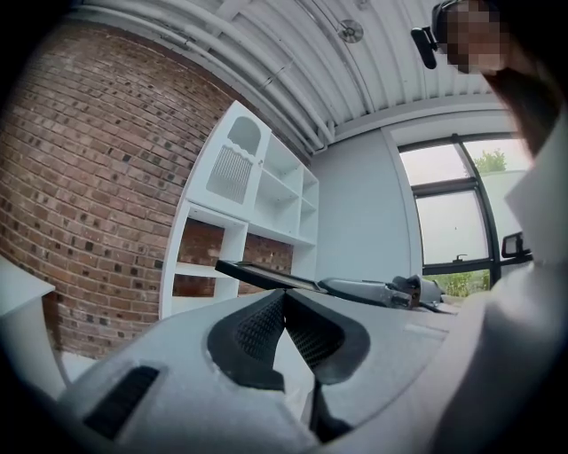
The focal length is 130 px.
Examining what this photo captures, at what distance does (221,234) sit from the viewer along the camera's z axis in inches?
32.04

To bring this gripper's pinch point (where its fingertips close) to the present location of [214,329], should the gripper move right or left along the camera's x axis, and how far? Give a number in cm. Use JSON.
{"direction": "left", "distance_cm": 4.2}

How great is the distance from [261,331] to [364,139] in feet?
6.626

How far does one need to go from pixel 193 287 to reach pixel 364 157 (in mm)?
1983

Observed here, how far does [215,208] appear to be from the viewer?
0.494 m

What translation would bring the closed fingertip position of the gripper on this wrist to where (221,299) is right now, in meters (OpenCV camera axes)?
(-0.332, 0.325, 0.484)

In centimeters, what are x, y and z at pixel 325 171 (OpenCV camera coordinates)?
(51.8, -69.6, 162.7)

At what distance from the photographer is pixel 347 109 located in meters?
1.302

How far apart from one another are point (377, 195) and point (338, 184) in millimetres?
456

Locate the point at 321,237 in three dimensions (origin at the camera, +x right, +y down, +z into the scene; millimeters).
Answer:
(395, 131, 1417)

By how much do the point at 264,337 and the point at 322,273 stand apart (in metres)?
1.327

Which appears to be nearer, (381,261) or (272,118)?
(381,261)

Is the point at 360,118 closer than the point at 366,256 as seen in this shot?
No

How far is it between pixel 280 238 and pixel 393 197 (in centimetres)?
113.3

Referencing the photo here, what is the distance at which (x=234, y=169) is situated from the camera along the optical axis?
1.893 feet

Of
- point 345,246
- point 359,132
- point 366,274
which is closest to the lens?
point 366,274

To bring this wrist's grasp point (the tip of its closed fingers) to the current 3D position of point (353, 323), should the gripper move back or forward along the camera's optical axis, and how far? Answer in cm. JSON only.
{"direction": "back", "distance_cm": 5.5}

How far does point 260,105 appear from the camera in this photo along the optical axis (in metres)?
1.093

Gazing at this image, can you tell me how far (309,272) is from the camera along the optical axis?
1104 millimetres

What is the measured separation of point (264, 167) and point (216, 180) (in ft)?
1.984

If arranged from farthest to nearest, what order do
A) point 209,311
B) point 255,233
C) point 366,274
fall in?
point 366,274 → point 255,233 → point 209,311

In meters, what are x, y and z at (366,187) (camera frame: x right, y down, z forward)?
(0.856, -0.395, 1.250)

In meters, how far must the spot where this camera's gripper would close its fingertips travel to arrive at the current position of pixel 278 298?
0.023

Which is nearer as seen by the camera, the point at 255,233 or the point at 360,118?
the point at 255,233

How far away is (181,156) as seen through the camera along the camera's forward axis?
62.6 centimetres

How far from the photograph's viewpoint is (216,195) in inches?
19.44

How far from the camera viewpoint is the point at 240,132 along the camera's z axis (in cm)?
60.9
